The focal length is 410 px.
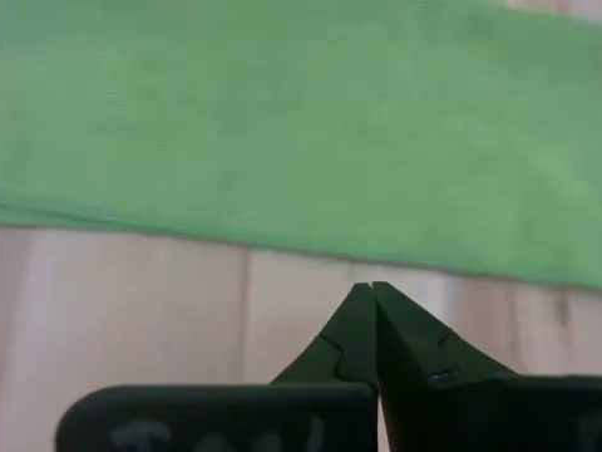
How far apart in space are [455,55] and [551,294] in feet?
0.442

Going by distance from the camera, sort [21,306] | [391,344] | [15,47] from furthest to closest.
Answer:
[15,47]
[21,306]
[391,344]

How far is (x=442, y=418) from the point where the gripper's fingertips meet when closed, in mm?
54

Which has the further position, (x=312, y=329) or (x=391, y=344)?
(x=312, y=329)

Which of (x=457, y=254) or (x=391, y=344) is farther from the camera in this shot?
(x=457, y=254)

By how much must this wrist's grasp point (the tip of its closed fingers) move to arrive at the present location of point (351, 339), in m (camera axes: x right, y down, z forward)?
(-0.009, 0.001, -0.036)

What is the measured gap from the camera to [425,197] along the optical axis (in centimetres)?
19.4

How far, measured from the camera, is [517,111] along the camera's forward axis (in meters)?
0.210

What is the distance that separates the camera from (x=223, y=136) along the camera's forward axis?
0.200 m

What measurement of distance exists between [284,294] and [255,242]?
27 mm

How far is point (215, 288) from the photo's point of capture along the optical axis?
0.179 meters

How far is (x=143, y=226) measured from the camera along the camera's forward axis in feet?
0.609

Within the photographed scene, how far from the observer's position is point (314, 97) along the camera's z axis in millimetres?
208

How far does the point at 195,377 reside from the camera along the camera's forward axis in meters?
0.169

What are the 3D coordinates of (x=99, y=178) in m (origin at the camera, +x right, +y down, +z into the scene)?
(-0.091, -0.021, 0.192)

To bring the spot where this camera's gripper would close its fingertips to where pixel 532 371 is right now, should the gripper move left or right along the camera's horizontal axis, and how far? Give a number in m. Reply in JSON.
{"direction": "right", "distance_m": 0.085}

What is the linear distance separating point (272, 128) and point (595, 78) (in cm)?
18.4

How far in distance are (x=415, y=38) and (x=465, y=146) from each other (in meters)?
0.069

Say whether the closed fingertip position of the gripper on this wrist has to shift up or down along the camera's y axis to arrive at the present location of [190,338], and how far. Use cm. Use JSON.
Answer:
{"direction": "down", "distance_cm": 2.8}

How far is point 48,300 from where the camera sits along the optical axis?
0.176 metres

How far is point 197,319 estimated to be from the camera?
0.575 ft

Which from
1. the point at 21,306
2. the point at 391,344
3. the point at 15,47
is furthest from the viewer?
the point at 15,47

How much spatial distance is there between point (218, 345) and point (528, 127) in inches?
7.43

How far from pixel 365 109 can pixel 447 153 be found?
0.154 ft

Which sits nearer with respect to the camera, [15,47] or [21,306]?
[21,306]

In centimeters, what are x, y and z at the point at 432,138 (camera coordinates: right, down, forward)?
(6.7, -4.4, 20.4)

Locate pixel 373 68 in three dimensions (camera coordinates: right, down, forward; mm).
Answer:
(39, -84, 215)
